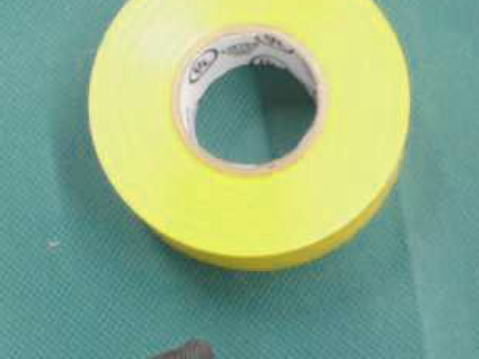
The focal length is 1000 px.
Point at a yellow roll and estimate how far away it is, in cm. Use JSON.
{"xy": [210, 16], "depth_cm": 23.3}
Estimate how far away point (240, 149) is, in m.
0.248
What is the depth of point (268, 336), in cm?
24.2
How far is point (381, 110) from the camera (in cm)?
23.0
